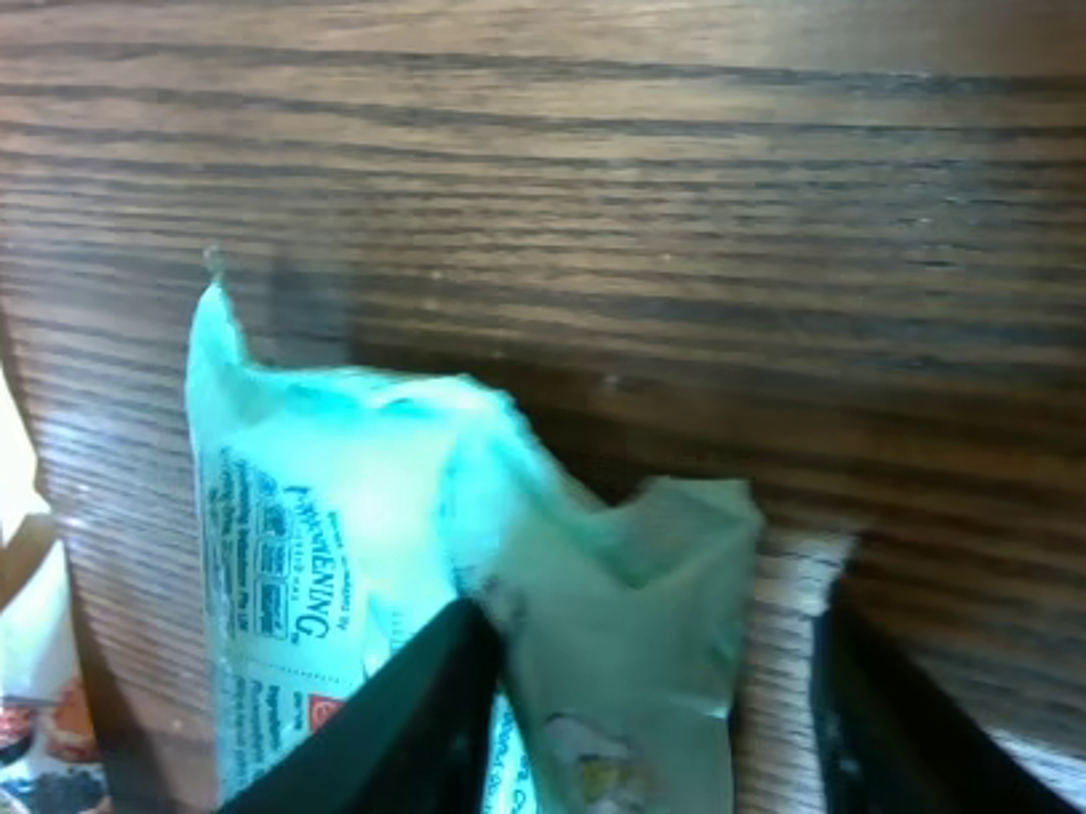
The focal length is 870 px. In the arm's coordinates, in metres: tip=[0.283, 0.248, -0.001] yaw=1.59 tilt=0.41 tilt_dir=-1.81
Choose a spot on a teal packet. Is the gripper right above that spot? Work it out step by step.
Teal packet: at (388, 503)
Going straight down, the gripper lands at: (661, 647)
Gap right in the picture ≈ -0.029 m
Gap up in the picture ≈ 0.015 m
Picture right, in the arm's axes = (cos(yaw), sin(yaw)) = (cos(1.59), sin(1.59)) = (-0.019, 1.000)
Picture up, in the arm's axes = (-sin(yaw), cos(yaw)) = (-1.000, -0.019)
Move = gap right * picture right + gap up * picture up = -0.029 * (-0.019, 1.000) + 0.015 * (-1.000, -0.019) = (-0.014, -0.029) m
Target = tip + move = (0.283, 0.248) + (-0.014, -0.029) = (0.269, 0.219) m
Length of the move = sqrt((-0.014)^2 + (-0.029)^2) = 0.032 m
Lined up (within 0.02 m)? 0.032 >= 0.02, so no
